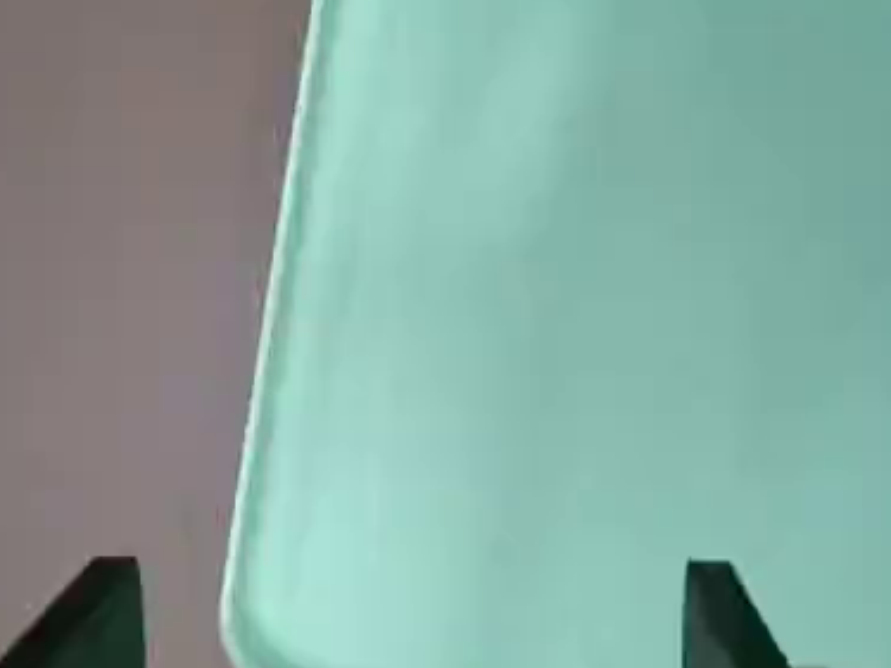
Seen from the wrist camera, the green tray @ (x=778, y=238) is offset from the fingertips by 9.9 centimetres to the right.
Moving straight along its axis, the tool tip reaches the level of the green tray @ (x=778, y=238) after 12.8 centimetres.
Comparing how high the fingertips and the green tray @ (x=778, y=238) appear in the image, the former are lower.
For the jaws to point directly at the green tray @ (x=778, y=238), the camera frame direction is up.
